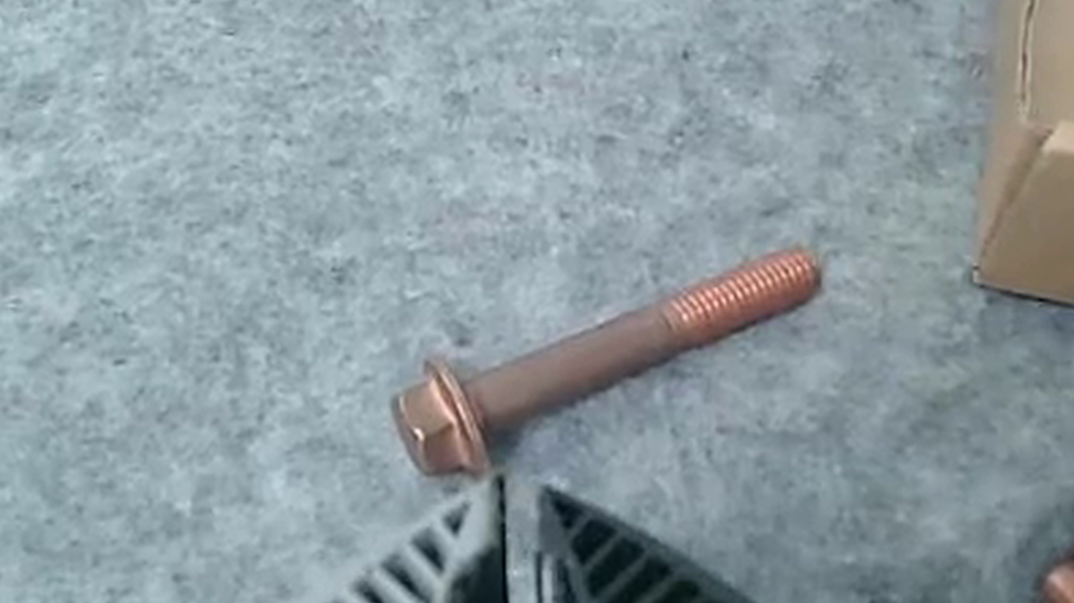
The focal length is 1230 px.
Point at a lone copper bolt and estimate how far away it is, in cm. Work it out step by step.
Location: (596, 359)
Endpoints: (401, 435), (790, 311)
Apparent span = sqrt((790 - 401)^2 + (435 - 311)^2) = 408 px
Physical span ≈ 6.5 cm
Distance from the camera = focal length * physical span / apparent span = 1230 * 6.5 / 408 = 19.6 cm
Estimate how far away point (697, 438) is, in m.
0.188
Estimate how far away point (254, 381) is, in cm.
19.2
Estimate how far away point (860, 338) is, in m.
0.197
